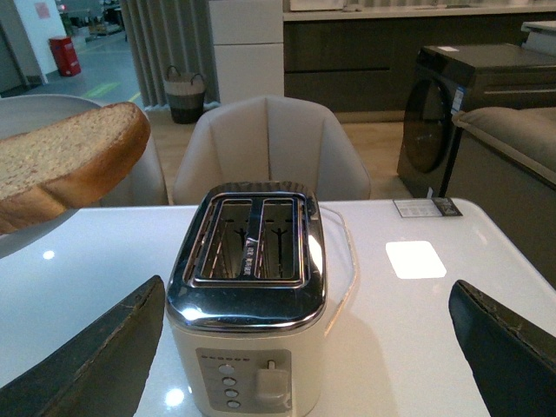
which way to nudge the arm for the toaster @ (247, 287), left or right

left

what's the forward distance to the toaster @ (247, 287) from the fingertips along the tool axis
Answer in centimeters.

16.3

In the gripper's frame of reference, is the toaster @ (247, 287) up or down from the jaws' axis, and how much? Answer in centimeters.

14.7 down

